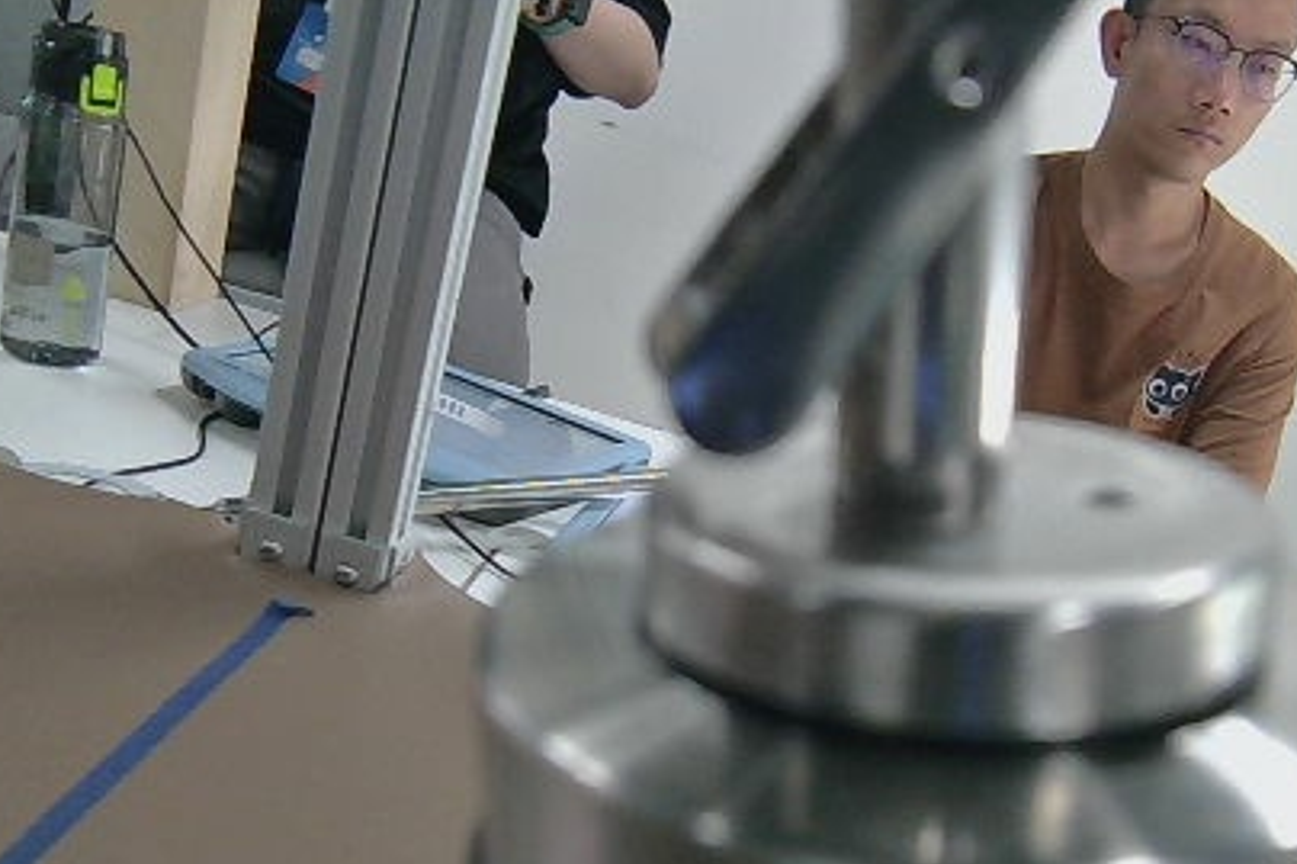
I need the length of the bottle at pixel 69,155. -> 9.4 inches.
